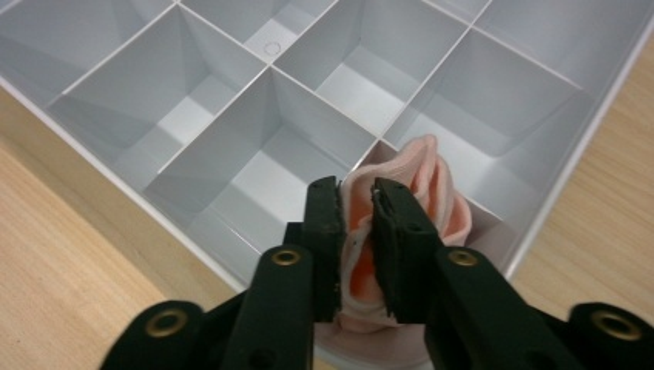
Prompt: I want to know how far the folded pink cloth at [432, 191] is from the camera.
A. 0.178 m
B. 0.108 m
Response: B

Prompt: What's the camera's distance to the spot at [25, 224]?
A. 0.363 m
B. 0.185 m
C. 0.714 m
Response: B

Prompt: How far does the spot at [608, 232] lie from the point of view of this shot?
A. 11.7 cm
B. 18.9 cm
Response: B

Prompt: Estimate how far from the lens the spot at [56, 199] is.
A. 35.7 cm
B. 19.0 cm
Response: B

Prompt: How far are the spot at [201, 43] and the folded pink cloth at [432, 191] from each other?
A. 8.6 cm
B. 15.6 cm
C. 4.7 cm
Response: B

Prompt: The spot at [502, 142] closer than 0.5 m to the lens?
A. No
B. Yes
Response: B

